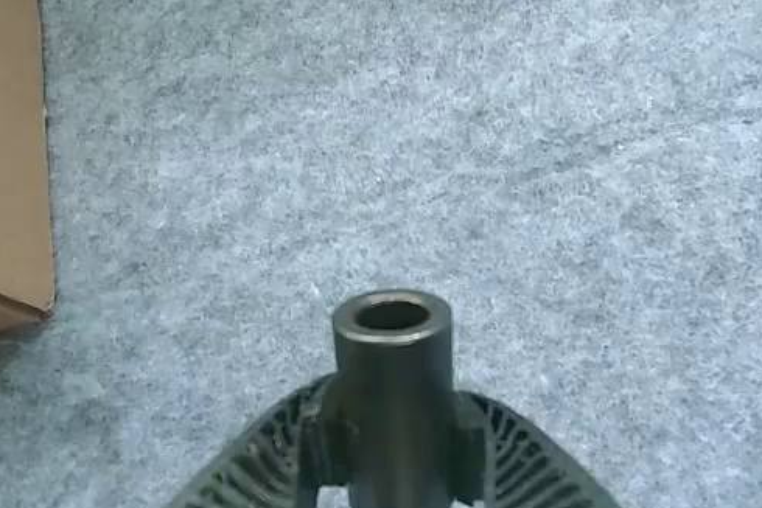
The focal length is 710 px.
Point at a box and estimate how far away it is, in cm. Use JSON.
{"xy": [5, 114], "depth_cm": 19.4}
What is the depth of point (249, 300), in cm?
18.6
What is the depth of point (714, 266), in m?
0.173
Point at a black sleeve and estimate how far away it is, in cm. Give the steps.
Position in the image: (392, 395)
Endpoints: (322, 410), (454, 410)
Size in the image = 454 - 322 = 132 px
Physical size ≈ 2.0 cm
Distance = focal length · physical size / size in the image = 710 · 2.0 / 132 = 10.8 cm
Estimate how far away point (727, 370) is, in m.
0.165
